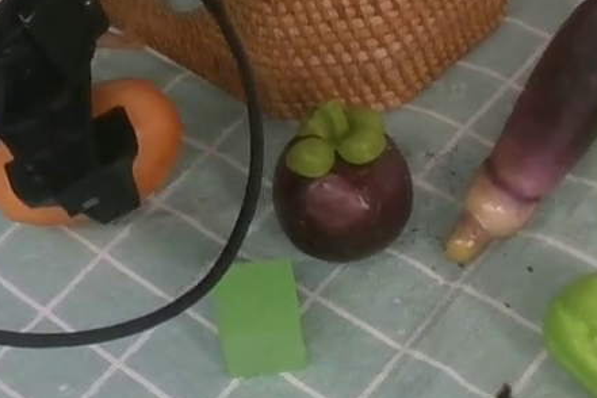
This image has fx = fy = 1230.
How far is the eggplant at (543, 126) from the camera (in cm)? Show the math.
Physical span ≈ 3.7 cm
Opposite edges: (513, 108), (585, 152)
Span in pixels = √((585 - 513)² + (152 - 108)²) = 84 px
Depth = focal length × physical span / span in pixels = 1230 × 3.7 / 84 = 54.2 cm
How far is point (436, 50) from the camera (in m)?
0.61
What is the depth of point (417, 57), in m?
0.60
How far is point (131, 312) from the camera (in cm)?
56.2
